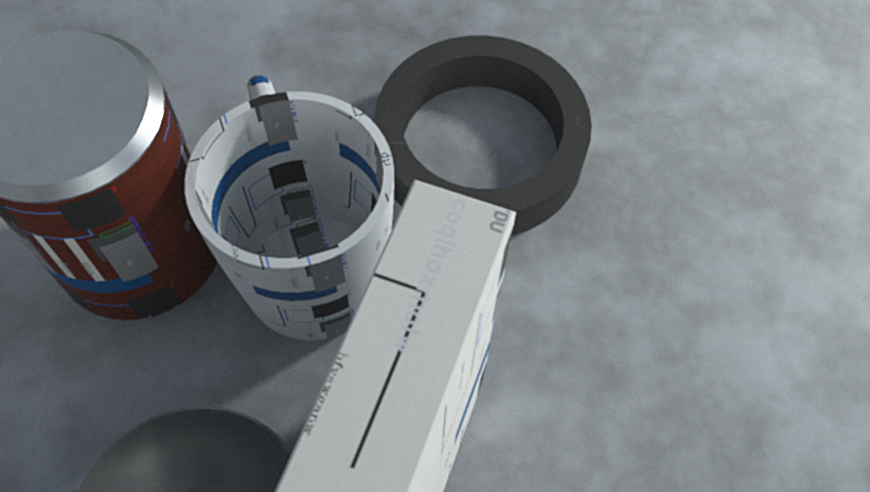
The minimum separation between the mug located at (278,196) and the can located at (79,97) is 0.6 cm.
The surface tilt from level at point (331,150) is 86°.
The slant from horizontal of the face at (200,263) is 90°.
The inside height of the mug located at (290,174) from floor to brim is 8.2 cm.
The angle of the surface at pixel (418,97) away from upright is 0°.
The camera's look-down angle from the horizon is 62°.
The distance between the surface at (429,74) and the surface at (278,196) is 9.8 cm.
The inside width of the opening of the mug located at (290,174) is 6.9 cm.
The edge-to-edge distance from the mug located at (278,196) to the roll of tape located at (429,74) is 1.9 cm.
